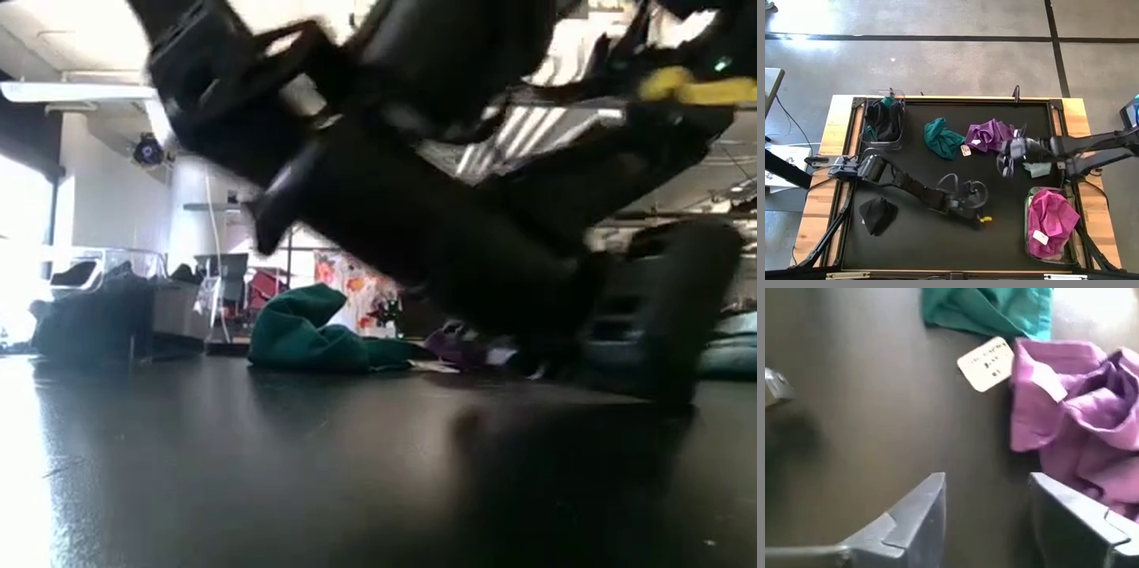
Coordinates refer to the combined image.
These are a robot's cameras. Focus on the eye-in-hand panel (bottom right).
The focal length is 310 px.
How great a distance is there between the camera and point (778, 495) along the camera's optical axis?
216 millimetres

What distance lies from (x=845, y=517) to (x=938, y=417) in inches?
4.06

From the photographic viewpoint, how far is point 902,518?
2.77 inches

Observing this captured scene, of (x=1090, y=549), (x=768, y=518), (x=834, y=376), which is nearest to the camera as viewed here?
(x=1090, y=549)

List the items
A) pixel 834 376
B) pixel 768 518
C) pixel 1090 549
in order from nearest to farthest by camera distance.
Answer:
1. pixel 1090 549
2. pixel 768 518
3. pixel 834 376

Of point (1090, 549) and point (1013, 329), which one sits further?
point (1013, 329)

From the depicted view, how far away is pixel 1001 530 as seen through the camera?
8.82 inches

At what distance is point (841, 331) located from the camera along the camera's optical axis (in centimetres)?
27.5

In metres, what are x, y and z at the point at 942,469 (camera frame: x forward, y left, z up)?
(0.237, 0.007, -0.032)

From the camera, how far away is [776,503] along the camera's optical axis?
0.704ft

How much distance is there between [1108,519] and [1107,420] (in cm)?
14.3

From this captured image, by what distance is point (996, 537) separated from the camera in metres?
0.221

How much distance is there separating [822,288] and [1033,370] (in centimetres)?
21.1

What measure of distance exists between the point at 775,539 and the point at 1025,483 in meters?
0.181

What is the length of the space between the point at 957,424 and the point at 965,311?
106mm

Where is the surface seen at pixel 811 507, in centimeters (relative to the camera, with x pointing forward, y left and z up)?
(21.6, 9.8, -5.5)

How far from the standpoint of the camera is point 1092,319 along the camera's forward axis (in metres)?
0.315

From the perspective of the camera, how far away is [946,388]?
26.5cm

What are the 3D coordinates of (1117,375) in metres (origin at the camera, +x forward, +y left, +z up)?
(0.228, -0.126, 0.040)

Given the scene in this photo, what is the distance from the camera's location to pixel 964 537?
21.9 cm

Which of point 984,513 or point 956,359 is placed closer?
point 984,513

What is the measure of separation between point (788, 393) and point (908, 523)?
0.170 meters

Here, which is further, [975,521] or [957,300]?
[957,300]
